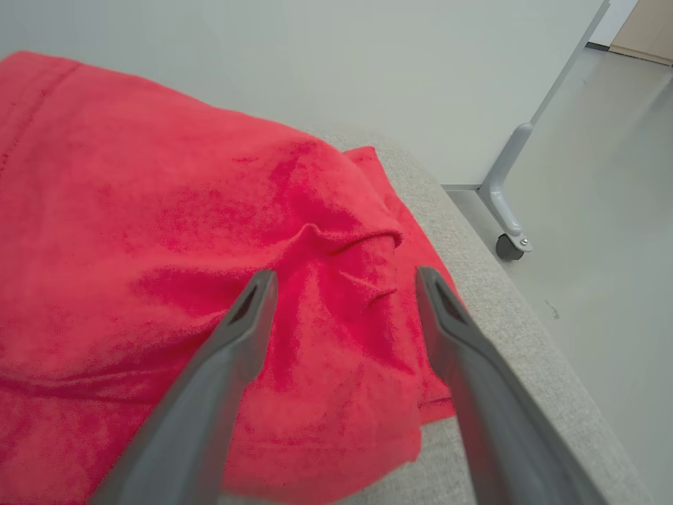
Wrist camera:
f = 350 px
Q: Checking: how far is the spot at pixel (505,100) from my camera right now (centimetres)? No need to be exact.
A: 69 centimetres.
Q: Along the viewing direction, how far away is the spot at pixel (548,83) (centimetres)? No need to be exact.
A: 69 centimetres.
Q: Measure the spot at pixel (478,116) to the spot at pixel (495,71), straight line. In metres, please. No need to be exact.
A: 0.09 metres.
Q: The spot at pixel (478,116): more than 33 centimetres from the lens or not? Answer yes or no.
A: Yes.
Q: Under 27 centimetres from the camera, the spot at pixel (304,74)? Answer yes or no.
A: No.
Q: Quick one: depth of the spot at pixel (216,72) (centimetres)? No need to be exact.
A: 51 centimetres.
